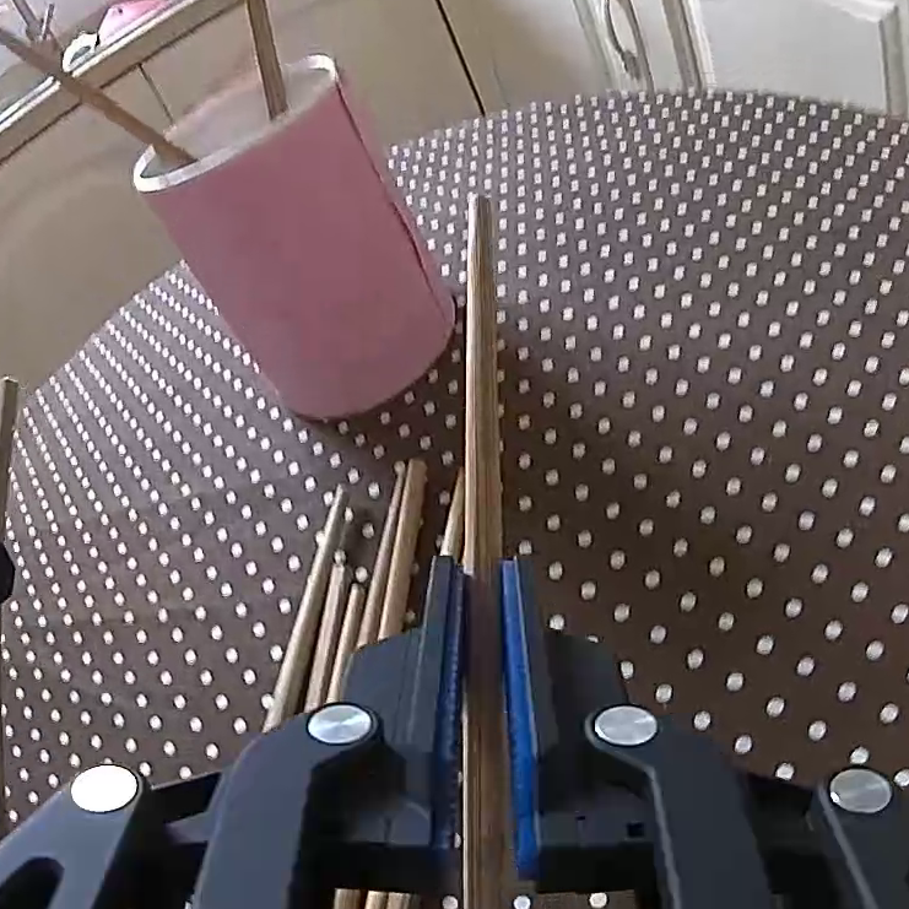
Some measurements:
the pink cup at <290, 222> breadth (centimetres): 8
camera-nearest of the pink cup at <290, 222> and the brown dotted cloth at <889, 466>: brown dotted cloth
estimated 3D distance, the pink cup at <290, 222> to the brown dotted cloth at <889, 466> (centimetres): 19
